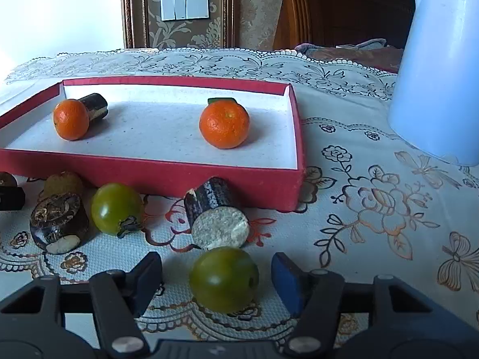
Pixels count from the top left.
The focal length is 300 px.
Say which is nearer to the lens: the kettle or the wooden bed headboard.
Answer:
The kettle, by the look of it.
Along the viewing direction, how far away is the green fruit seen at (224, 278)?
Answer:
Roughly 5.3 inches from the viewpoint.
Am I right that the green fruit seen at (224, 278) is wider than 3 inches? Answer yes or no.
Answer:
No
